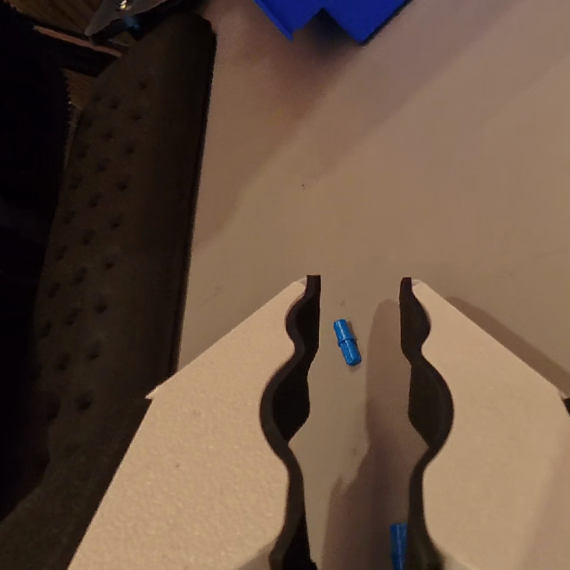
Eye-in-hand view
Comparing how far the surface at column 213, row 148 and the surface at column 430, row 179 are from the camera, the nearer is the surface at column 430, row 179.
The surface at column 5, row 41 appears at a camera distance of 0.341 meters.
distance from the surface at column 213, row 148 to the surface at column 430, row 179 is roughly 0.136 meters
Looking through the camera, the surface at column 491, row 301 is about 0.165 meters away.
